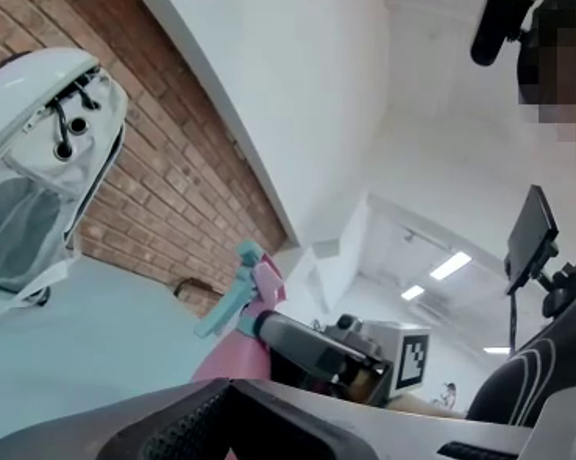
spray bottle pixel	<247, 312>
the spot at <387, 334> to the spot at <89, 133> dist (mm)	446
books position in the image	not visible
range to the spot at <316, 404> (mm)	82
